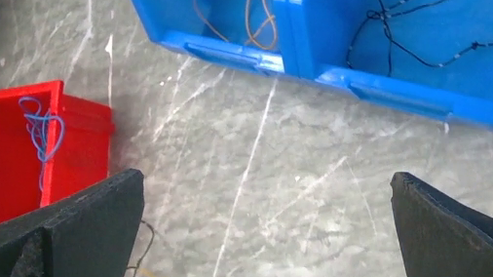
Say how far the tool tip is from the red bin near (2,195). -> approx 41 centimeters
